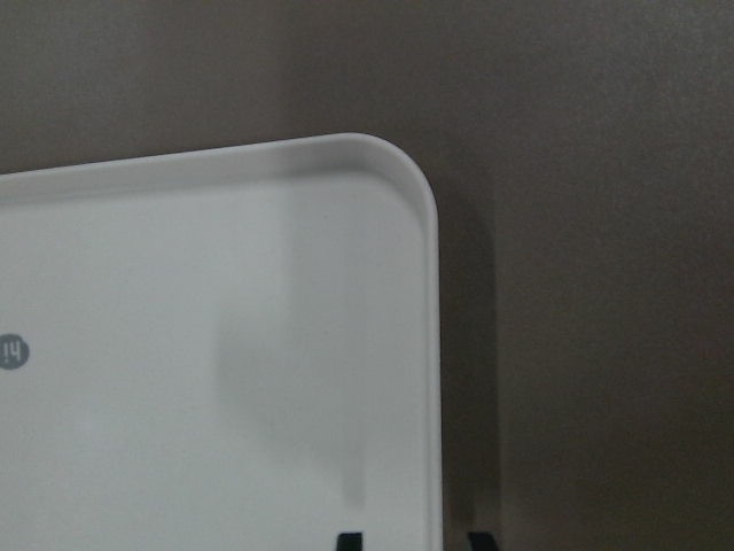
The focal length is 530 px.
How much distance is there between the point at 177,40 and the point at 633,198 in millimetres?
196

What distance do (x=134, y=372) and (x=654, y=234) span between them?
0.202 metres

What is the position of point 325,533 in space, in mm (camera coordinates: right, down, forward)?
(-15, 93, 189)

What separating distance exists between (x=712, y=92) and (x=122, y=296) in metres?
0.231

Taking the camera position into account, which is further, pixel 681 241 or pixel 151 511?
pixel 151 511

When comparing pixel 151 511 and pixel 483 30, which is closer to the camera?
pixel 483 30

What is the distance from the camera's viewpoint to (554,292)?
0.567 ft

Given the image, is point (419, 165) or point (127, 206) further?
point (127, 206)

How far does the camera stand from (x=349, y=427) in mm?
190

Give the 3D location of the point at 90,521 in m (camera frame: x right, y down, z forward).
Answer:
(-0.117, 0.104, 0.222)

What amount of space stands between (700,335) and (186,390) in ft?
0.601

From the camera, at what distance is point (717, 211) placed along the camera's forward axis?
0.527 feet

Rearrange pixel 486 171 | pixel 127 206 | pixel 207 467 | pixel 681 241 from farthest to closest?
pixel 127 206, pixel 207 467, pixel 486 171, pixel 681 241

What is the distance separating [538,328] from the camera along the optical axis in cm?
17.3

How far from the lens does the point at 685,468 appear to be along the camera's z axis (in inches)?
6.19

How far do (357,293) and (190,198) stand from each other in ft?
0.276

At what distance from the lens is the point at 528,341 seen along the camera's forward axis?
0.174 meters

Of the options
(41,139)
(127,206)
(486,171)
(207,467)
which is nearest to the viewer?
(486,171)

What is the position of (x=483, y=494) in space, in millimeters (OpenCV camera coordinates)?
(38, 72, 174)

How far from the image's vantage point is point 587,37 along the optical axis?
0.177 metres

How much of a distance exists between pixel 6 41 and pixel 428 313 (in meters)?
0.258

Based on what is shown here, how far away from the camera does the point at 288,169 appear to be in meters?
0.203

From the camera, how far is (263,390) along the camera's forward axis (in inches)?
7.96
